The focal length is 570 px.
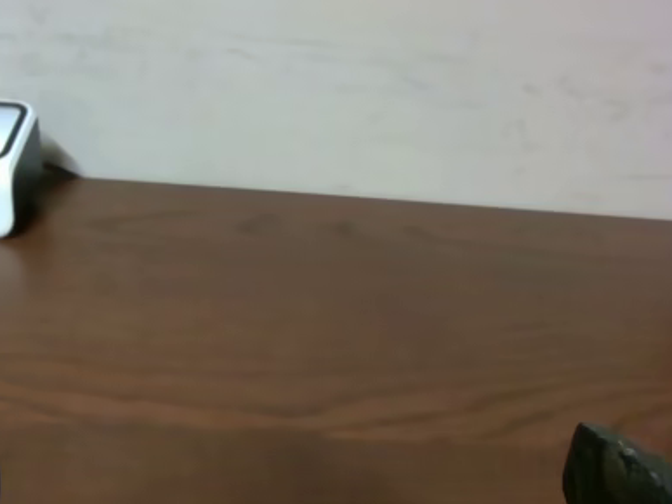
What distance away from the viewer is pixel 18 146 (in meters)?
0.459

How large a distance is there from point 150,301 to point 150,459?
5.89 inches

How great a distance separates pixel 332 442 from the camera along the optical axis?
0.318m

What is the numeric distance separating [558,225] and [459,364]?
1.004ft

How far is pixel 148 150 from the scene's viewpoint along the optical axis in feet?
1.920

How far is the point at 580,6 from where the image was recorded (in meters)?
0.571

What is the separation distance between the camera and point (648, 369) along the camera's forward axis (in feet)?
1.406

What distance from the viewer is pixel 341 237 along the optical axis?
54.6cm

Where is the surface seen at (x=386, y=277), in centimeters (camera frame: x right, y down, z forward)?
(4.2, 2.2, 49.1)

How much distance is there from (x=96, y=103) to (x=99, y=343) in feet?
0.994

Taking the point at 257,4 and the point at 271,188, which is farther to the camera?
the point at 271,188

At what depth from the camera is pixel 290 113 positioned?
58.6cm

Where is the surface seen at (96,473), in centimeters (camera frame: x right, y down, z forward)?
(-12.3, 11.4, 27.2)

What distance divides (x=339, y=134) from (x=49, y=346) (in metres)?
0.367

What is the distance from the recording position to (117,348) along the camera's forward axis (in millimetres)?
359

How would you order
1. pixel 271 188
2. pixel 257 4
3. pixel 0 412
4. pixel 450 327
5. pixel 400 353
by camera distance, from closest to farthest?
1. pixel 0 412
2. pixel 400 353
3. pixel 450 327
4. pixel 257 4
5. pixel 271 188

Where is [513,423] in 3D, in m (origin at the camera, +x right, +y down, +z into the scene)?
(0.107, 0.105, 0.355)

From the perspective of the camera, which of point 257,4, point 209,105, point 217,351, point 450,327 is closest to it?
point 217,351

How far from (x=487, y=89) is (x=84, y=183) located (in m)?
0.431

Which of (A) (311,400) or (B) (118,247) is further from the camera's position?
(B) (118,247)

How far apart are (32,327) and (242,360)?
0.482 feet

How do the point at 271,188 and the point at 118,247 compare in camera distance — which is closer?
the point at 118,247

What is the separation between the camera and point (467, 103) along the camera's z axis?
604mm
